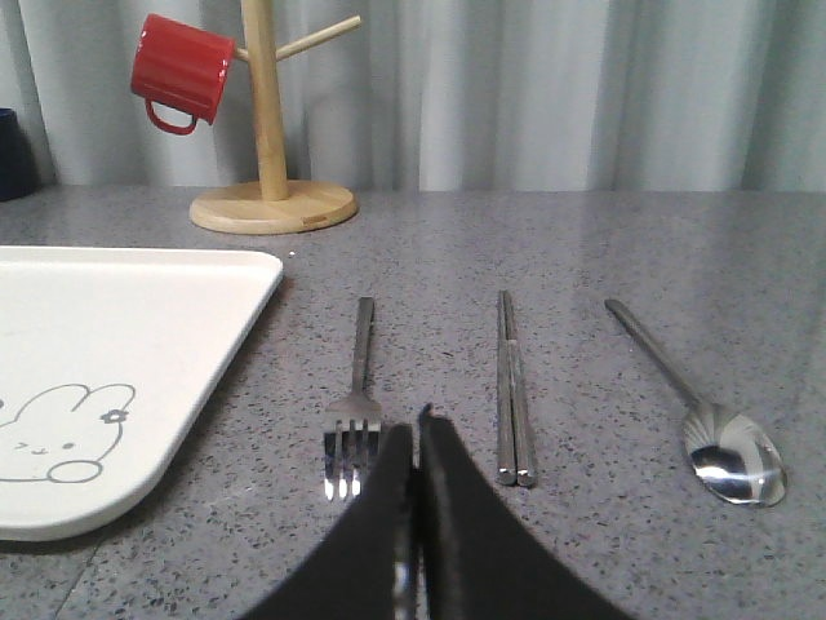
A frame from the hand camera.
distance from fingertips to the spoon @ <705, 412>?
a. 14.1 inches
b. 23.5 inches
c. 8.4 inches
c
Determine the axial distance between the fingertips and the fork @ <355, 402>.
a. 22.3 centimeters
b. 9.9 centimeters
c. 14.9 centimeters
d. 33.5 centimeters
c
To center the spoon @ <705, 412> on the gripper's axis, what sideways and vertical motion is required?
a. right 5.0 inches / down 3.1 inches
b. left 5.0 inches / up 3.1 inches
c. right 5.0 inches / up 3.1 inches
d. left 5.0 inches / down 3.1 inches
a
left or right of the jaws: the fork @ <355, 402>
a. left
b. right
a
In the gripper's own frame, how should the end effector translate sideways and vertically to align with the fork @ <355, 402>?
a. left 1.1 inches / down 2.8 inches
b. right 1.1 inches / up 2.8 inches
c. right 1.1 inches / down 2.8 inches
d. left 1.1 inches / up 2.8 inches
a
